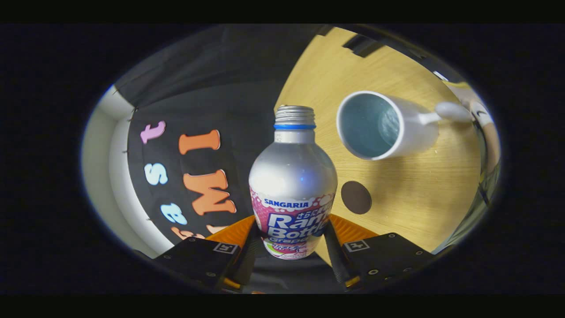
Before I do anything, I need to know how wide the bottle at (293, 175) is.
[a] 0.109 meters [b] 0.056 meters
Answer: [b]
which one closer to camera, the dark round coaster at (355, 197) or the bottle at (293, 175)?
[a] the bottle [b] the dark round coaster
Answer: [a]
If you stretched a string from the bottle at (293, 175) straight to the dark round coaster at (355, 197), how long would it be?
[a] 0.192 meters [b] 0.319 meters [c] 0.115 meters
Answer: [a]
